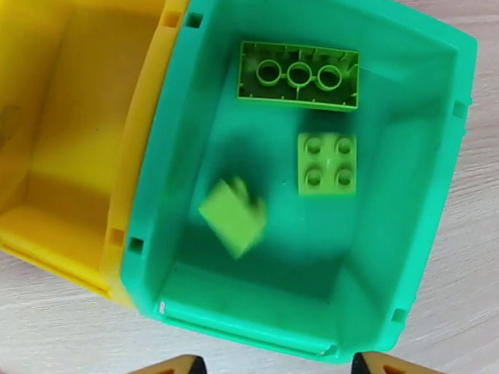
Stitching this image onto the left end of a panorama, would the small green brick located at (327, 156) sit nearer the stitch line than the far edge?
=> Yes.
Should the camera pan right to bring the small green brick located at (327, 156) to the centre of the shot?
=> Yes.
